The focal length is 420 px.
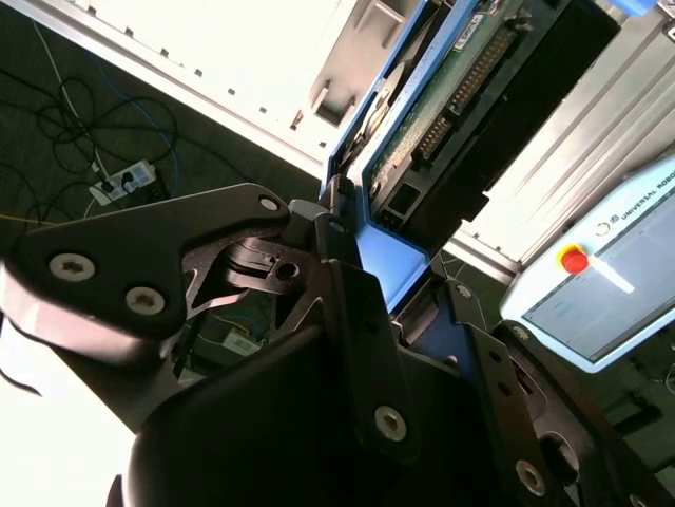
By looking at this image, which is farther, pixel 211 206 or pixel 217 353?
pixel 217 353

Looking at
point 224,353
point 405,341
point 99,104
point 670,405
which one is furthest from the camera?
point 670,405

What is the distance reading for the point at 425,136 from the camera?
0.408ft

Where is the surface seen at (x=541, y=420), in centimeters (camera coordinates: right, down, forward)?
(5.3, 4.4, 10.7)

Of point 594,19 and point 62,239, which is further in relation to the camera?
point 594,19

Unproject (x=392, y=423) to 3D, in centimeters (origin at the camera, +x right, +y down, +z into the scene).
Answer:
(0.9, 2.8, 6.9)

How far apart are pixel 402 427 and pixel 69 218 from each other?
1681 millimetres

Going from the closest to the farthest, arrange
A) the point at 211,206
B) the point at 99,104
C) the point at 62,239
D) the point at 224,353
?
the point at 62,239, the point at 211,206, the point at 99,104, the point at 224,353

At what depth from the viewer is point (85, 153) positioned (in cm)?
134.6

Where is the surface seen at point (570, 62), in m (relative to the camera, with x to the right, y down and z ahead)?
(0.060, -0.048, 0.106)

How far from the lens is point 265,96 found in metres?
0.47

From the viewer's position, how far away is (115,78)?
123.7 centimetres

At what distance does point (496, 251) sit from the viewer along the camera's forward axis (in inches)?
22.51

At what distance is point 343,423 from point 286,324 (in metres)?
0.04

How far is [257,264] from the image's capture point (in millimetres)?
110

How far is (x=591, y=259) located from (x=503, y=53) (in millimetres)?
516

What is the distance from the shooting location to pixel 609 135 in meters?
0.49

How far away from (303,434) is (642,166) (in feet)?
1.95

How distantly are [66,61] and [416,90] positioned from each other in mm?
1437

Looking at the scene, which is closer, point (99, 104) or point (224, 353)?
point (99, 104)

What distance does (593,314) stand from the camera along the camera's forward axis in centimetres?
58.3

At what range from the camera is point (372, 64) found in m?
0.44

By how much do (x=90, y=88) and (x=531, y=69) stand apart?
1.46 meters
